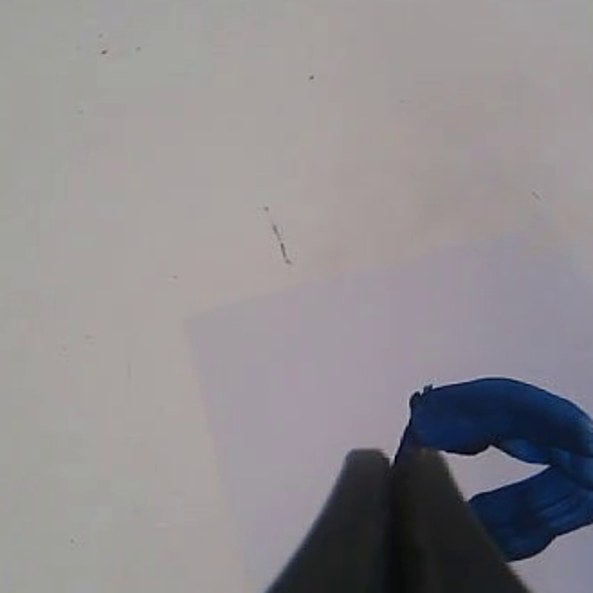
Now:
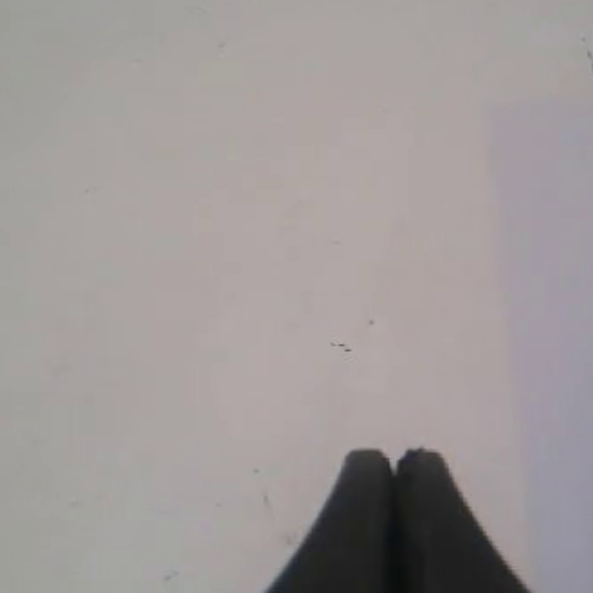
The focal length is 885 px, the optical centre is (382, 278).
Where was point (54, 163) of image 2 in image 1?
out of view
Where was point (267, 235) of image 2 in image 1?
[1, 551]
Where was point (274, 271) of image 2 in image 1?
out of view
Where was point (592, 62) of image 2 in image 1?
[282, 243]
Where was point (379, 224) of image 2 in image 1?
[115, 511]
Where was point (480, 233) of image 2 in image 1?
[215, 502]
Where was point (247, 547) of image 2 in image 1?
out of view
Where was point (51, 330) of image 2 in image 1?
out of view
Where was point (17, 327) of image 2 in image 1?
out of view
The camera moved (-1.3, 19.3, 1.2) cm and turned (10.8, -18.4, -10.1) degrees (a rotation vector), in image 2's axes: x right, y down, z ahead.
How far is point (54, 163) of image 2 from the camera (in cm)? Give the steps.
Same point in image 1: out of view, so can't triangulate
Depth ≈ 45.0 cm
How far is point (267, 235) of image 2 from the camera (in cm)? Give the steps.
Same point in image 1: (1, 551)
Lens distortion: small
Corrected for the turn = (1, 551) rotated by (-10.8, 18.4, 10.1) degrees = (237, 665)
Disparity in y = 665 - 235 = 430 px
Pixels from centre = 665 - 278 = 387 px
Depth = (focal length · move down - pixels from centre · move ahead) / disparity = (885 · 19.3 - 387 · 1.2) / 430 = (17080.5 - 464.4) / 430 = 16616.1 / 430 = 38.6 cm
